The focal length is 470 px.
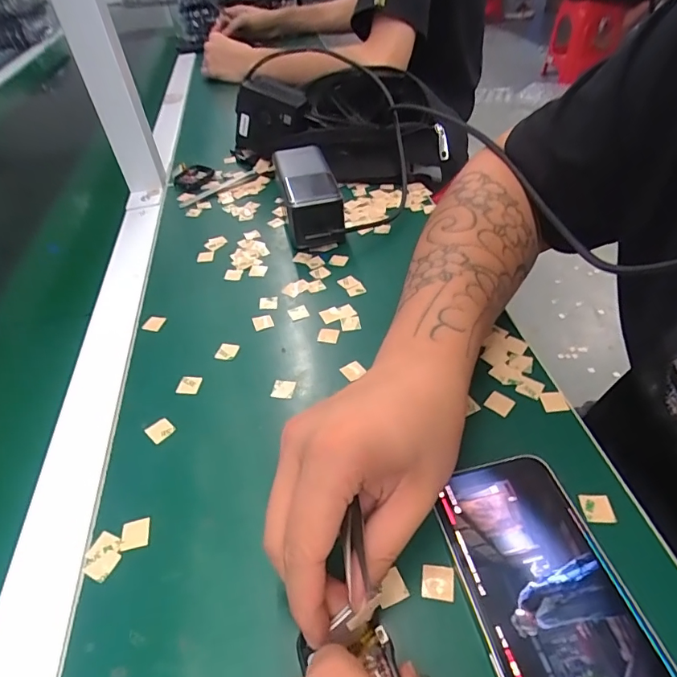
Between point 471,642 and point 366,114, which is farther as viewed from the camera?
point 366,114

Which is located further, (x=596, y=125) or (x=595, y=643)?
(x=596, y=125)

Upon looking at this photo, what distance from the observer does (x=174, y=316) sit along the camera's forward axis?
0.394m

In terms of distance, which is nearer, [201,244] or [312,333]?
[312,333]

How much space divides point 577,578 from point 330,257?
0.316 metres

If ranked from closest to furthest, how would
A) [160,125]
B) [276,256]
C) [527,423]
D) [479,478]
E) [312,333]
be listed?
[479,478] → [527,423] → [312,333] → [276,256] → [160,125]

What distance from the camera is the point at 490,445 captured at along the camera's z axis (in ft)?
0.925

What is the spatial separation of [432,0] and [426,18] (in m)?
0.035

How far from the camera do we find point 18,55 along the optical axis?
5.173ft

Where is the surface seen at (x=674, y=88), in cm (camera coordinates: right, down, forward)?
(17.6, -13.1, 24.4)

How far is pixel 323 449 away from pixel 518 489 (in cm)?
13.0

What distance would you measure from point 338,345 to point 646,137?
0.229 metres

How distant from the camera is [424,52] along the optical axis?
0.819m

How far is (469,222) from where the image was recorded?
0.323m

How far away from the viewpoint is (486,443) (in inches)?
11.13

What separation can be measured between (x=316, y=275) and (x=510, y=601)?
0.294 meters

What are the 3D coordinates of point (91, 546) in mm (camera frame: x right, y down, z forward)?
(-136, 114, 257)

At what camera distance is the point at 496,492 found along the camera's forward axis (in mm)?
255

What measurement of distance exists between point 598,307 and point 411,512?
4.882 ft

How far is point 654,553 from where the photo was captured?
236 millimetres

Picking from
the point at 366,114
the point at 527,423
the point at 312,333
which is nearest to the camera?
the point at 527,423

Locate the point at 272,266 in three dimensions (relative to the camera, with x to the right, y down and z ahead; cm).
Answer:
(-6.3, -6.8, 44.3)

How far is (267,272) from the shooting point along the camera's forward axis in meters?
0.436
